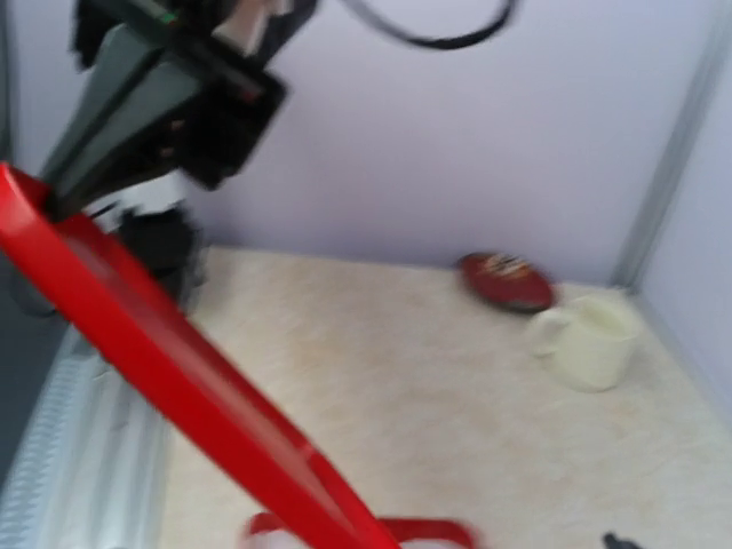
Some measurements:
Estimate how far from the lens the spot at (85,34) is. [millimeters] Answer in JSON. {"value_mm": 241}
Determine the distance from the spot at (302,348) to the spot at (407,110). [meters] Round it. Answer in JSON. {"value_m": 0.37}
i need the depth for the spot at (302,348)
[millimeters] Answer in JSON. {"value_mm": 685}
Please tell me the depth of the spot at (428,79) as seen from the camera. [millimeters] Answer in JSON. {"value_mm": 794}
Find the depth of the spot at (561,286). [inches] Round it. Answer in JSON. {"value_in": 37}
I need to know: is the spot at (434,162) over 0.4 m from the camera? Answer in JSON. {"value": true}
